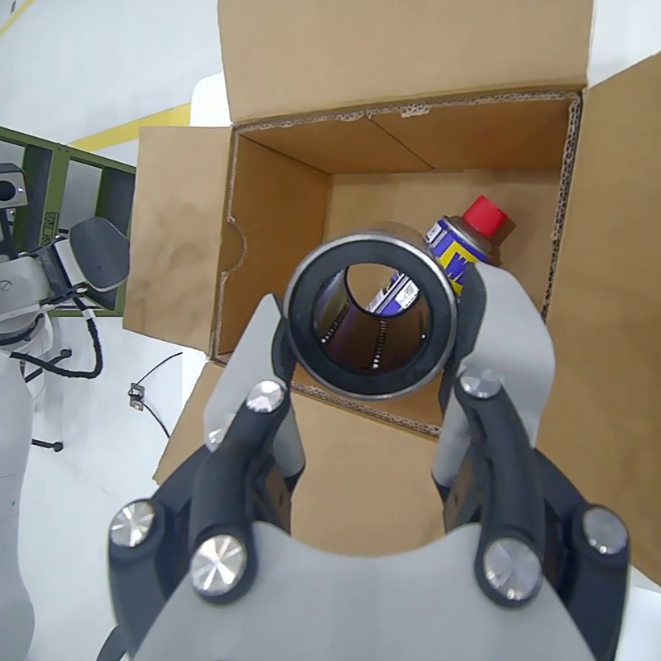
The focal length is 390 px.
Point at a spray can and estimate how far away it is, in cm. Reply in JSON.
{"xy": [460, 239], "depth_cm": 34.7}
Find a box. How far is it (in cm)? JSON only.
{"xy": [406, 60], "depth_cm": 26.3}
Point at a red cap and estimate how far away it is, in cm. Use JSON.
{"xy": [481, 216], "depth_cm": 35.3}
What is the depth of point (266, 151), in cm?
40.3
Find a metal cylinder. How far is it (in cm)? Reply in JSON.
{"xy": [363, 355], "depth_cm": 12.3}
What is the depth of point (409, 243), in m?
0.104
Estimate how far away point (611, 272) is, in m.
0.185
